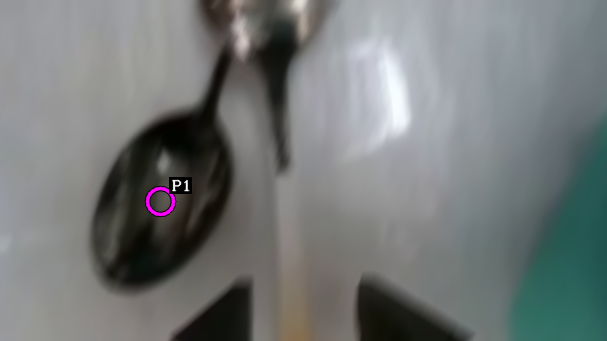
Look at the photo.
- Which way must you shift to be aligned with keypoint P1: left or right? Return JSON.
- {"result": "left"}
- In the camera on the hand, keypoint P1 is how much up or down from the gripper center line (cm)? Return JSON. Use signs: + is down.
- {"down_cm": -2.3}
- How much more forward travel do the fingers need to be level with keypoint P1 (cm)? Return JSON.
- {"result_cm": 1.6}
